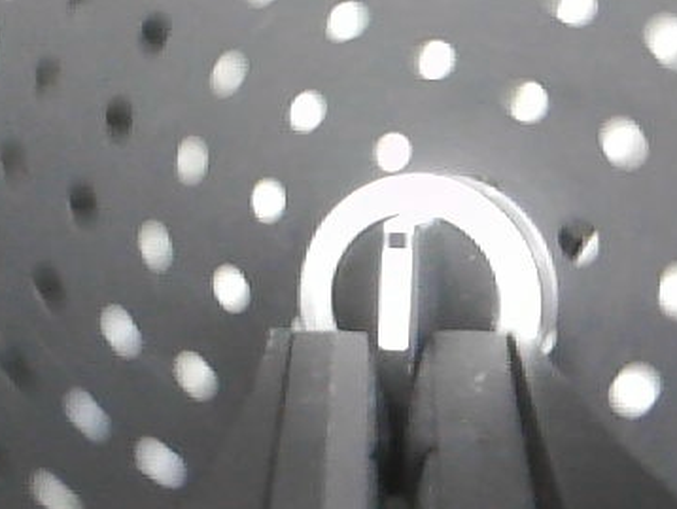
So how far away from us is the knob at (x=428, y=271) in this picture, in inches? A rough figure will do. 5
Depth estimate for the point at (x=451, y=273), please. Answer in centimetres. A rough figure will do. 13
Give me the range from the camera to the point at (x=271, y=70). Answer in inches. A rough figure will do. 6
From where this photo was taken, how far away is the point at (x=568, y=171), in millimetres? 136
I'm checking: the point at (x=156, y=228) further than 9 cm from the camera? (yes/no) yes
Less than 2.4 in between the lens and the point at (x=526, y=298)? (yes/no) no
